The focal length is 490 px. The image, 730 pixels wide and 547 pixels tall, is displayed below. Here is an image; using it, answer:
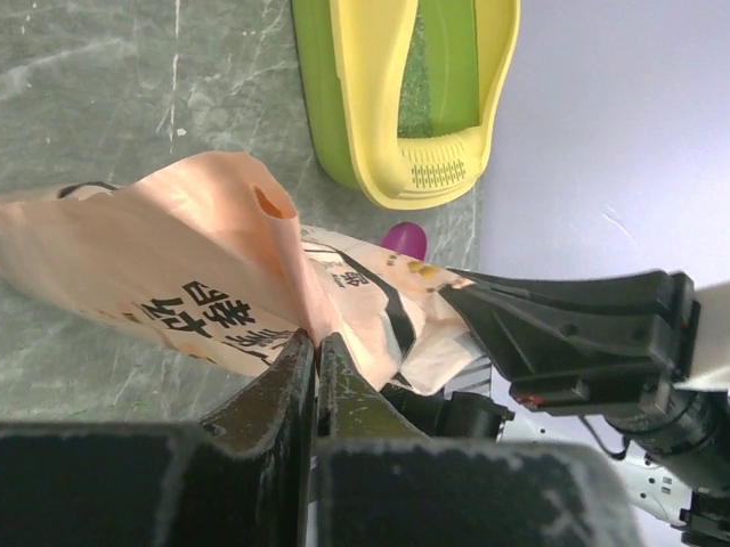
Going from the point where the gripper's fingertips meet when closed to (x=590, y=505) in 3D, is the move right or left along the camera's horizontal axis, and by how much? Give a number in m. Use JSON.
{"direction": "right", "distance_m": 0.028}

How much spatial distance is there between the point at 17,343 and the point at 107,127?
168 millimetres

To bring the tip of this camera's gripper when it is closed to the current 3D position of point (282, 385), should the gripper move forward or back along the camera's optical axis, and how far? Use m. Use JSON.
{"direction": "back", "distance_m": 0.053}

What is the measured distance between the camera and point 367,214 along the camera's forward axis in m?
0.614

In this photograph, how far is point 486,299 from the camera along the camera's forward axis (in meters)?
0.283

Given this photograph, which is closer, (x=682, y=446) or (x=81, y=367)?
(x=682, y=446)

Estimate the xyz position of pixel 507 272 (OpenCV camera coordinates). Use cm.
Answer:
(25.8, -0.1, 91.0)

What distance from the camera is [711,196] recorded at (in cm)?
72.4

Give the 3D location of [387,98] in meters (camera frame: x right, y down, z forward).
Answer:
(0.020, -0.159, 0.449)

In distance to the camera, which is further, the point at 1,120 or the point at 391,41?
the point at 391,41

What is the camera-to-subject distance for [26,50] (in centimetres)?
31.4

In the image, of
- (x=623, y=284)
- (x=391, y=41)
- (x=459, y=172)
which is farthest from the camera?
(x=459, y=172)

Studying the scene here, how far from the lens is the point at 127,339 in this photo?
1.242 ft

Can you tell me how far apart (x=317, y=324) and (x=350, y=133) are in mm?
351

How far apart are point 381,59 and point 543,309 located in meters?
0.277

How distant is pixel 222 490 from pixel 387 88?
445 mm

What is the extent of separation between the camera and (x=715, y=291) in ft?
0.842

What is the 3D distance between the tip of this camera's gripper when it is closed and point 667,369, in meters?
0.184

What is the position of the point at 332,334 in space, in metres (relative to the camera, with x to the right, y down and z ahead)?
(-0.009, 0.017, 0.138)

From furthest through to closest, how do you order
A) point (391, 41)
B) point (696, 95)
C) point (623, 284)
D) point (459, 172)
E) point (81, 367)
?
point (696, 95) → point (459, 172) → point (391, 41) → point (81, 367) → point (623, 284)

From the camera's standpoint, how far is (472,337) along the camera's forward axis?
0.306 m

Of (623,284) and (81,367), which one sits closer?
(623,284)

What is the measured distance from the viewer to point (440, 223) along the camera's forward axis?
0.761 meters

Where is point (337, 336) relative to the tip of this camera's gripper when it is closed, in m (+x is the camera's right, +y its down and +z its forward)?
(0.006, -0.002, -0.018)

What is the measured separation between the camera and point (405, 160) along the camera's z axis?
0.514 metres

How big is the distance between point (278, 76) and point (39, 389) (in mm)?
349

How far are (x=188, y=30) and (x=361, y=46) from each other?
14.9 centimetres
